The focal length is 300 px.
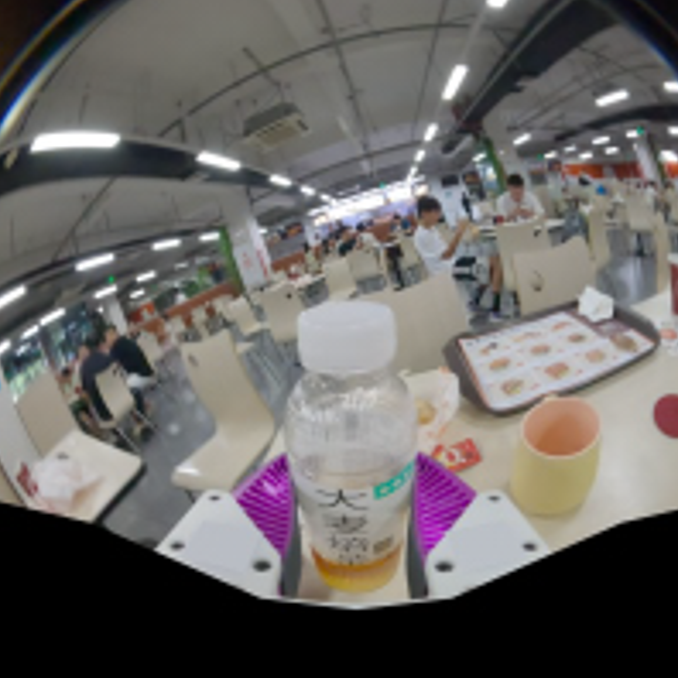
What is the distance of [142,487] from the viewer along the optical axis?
178.7cm

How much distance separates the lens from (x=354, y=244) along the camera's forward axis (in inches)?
193.70

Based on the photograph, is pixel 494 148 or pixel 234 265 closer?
pixel 494 148

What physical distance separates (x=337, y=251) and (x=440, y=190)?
4.012 metres

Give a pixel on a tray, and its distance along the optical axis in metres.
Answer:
(549, 361), 0.415 metres

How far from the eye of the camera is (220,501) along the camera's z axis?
0.090 meters

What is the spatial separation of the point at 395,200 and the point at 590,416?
7882 mm

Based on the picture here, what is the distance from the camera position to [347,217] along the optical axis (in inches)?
289.81

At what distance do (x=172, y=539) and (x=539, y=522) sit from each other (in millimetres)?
304

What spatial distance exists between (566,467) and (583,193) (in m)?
6.612

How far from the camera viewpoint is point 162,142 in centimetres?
235.9

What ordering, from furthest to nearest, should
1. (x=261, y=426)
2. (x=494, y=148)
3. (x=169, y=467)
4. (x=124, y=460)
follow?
1. (x=494, y=148)
2. (x=169, y=467)
3. (x=261, y=426)
4. (x=124, y=460)

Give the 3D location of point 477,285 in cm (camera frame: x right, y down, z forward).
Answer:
(123.0, -47.6, 244.0)

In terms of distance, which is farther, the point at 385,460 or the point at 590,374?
the point at 590,374

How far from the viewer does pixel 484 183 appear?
6.147 m

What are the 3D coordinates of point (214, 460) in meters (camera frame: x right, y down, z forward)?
(-0.520, 0.497, 1.083)

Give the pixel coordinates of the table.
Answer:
(624, 470)

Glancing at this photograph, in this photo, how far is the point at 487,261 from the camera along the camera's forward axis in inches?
87.99

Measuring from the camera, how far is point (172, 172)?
11.196ft
